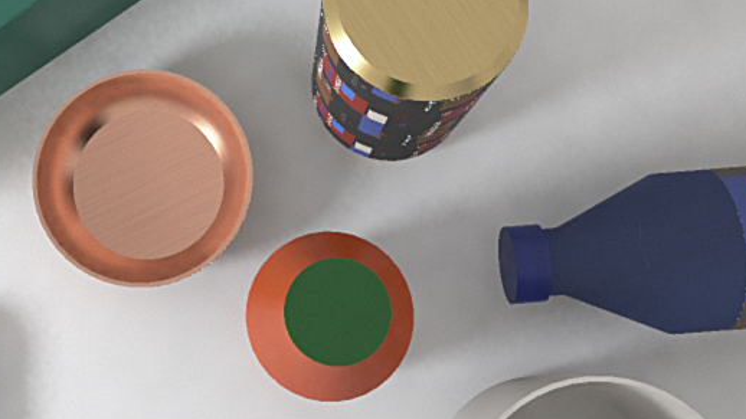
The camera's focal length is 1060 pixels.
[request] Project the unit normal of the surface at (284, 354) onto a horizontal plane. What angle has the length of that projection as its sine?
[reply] 64 degrees
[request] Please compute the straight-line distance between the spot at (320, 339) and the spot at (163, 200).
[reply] 17cm
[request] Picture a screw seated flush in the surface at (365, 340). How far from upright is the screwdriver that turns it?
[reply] 0 degrees
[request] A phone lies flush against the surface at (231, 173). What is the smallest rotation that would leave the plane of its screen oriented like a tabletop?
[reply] 44 degrees
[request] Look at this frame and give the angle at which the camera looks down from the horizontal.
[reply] 81 degrees
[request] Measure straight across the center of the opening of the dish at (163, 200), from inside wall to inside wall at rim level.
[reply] 9cm
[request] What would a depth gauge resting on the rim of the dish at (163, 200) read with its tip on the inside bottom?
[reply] 2cm
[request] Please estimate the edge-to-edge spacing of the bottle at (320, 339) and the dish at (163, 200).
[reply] 2cm
